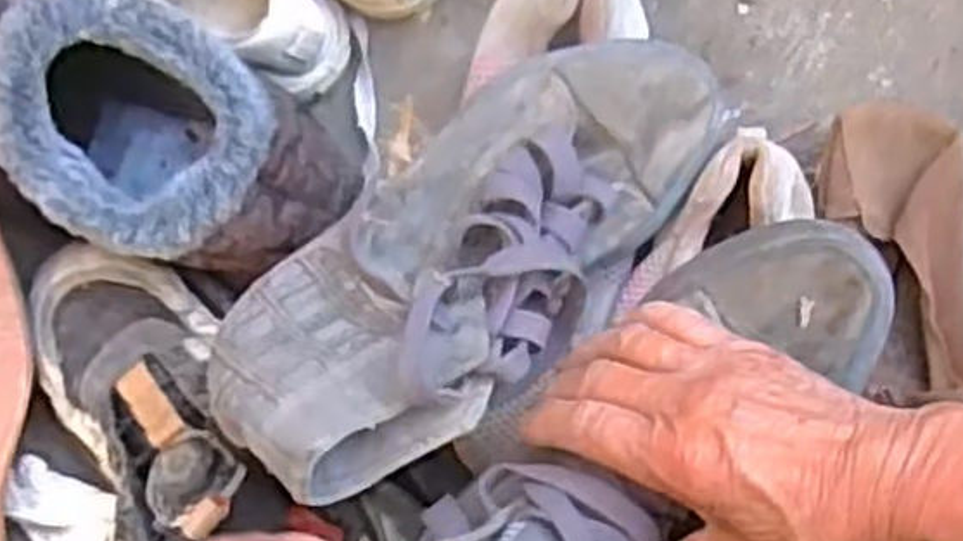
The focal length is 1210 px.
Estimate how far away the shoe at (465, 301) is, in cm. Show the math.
Opposite edges: (252, 456), (706, 67)
Real size parallel to the image plane ≈ 23.7 cm
Size in pixels = √((706 - 252)² + (456 - 67)²) = 598 px
Distance from the camera = focal length · real size / size in pixels = 1210 · 23.7 / 598 = 48.0 cm
